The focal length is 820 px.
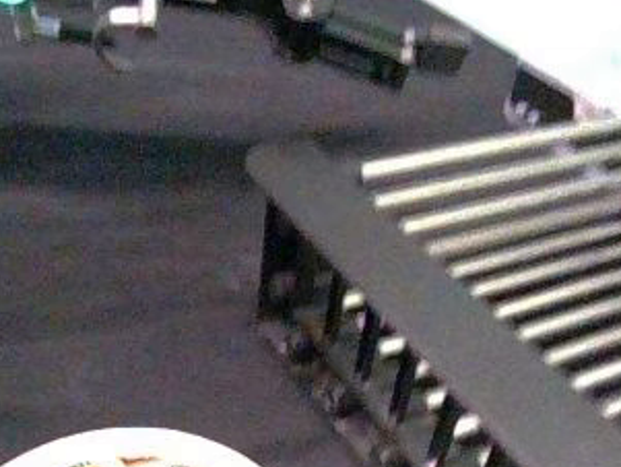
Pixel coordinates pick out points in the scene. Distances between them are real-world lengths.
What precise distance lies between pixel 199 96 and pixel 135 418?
29.1 centimetres

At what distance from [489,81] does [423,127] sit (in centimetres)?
10.5

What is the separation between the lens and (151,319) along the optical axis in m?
0.342

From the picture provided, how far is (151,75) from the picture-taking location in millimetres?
561

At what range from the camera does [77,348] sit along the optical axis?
0.322 metres

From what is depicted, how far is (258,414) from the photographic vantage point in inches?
11.81

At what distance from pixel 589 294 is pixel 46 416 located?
0.245 metres

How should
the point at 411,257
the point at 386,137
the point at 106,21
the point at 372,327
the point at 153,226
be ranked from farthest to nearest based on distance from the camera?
the point at 386,137 > the point at 153,226 > the point at 106,21 > the point at 372,327 > the point at 411,257

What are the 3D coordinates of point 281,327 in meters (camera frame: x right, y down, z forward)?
(-0.012, 0.039, 0.333)

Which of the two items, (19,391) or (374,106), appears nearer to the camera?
(19,391)

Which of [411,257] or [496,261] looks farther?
[496,261]

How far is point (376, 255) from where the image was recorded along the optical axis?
0.242 m

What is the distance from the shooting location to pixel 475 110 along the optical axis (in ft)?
1.814

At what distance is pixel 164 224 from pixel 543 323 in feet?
0.612

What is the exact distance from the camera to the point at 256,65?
59.0cm

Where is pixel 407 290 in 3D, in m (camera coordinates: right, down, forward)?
(0.027, 0.016, 0.229)

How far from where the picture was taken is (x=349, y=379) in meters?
0.290

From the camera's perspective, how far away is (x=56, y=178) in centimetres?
43.4

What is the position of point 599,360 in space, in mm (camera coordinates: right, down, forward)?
(122, 54, 344)

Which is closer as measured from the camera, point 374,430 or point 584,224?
point 374,430

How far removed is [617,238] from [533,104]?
14.2cm

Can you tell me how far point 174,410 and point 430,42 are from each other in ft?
0.573

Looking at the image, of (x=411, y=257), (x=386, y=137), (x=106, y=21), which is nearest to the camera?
(x=411, y=257)
